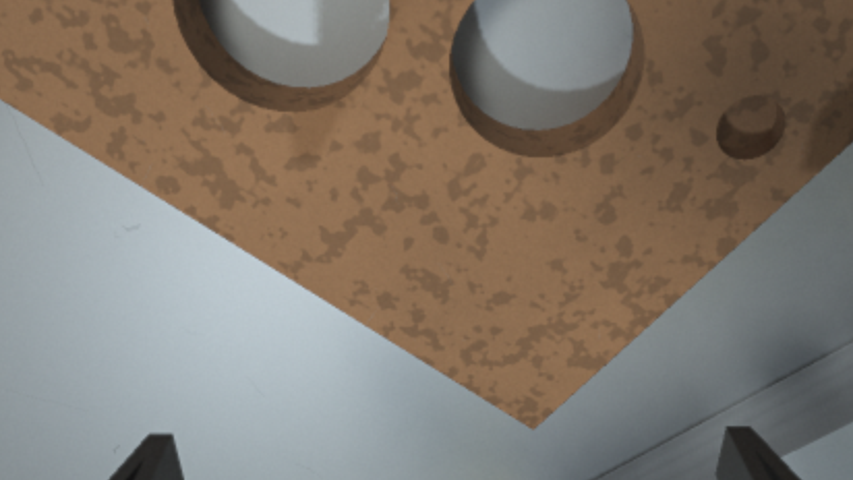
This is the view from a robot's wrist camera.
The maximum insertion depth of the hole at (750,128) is 5 millimetres.
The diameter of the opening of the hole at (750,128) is 11 millimetres.
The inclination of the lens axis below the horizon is 62°.
